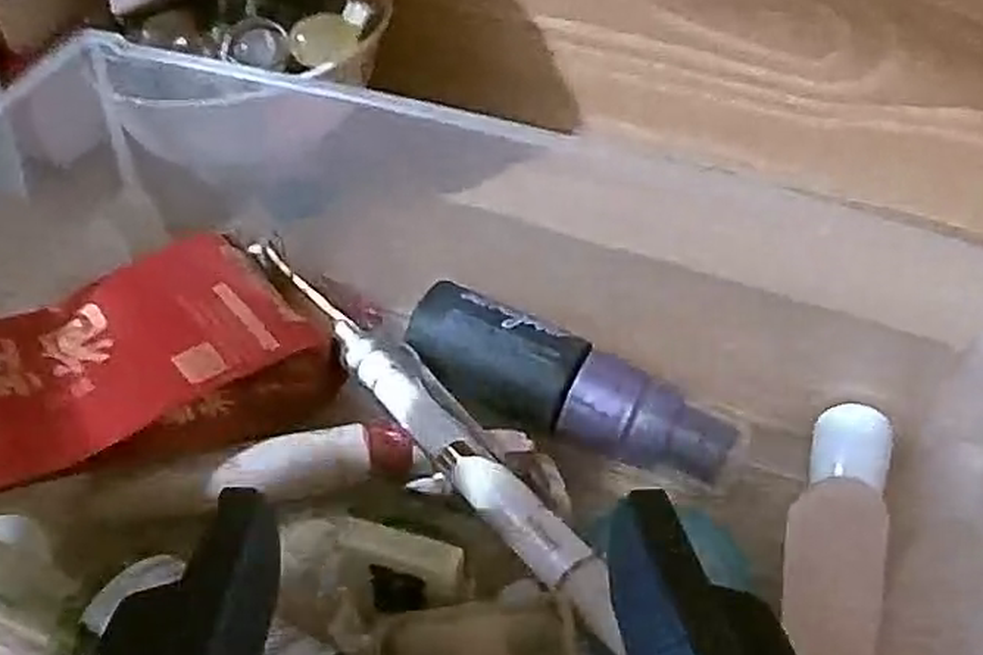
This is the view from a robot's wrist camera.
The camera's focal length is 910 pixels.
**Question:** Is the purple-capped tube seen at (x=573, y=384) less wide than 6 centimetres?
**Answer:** yes

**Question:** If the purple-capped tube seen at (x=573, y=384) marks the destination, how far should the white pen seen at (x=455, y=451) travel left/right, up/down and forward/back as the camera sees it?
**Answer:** 2.9 centimetres to the right, 1.3 centimetres up, 1.9 centimetres forward

